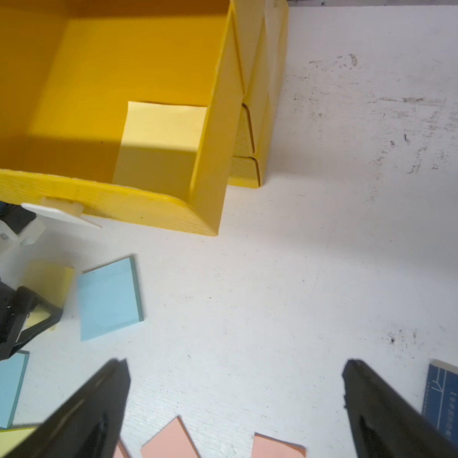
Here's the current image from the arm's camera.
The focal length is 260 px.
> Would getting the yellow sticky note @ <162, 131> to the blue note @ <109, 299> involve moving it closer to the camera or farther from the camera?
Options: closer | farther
farther
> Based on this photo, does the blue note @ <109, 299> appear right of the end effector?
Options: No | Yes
No
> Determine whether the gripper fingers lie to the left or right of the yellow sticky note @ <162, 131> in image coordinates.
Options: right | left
right
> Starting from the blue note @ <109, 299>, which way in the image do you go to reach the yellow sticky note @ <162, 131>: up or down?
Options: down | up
up
